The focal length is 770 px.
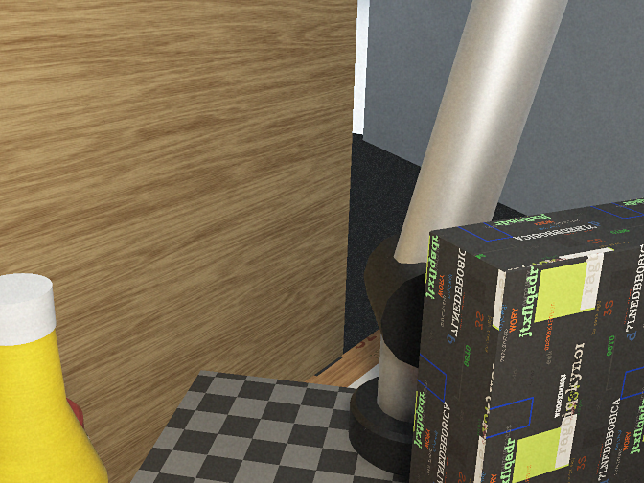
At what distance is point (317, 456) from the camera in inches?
22.77

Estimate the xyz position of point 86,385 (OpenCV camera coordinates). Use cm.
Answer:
(-26.1, 16.0, 84.2)

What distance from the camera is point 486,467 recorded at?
376 mm

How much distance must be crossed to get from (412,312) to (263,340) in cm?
62.2

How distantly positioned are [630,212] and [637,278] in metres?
0.057

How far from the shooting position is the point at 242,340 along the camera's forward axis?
42.19 inches

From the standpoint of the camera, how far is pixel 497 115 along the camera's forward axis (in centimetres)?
48.8

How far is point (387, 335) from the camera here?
52.2 cm

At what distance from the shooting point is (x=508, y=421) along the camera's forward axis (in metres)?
0.372

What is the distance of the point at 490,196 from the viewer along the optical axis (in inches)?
20.08

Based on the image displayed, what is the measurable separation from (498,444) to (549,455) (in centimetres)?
3.8

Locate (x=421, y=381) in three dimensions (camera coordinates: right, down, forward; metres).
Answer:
(0.053, 0.075, 0.415)

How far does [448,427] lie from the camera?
15.64 inches

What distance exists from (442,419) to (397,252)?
166 millimetres

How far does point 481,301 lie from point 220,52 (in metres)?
0.633

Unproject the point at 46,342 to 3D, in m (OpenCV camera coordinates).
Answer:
(-0.107, 0.039, 0.294)

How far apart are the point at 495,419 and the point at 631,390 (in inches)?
3.50

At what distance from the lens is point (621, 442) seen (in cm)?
42.0
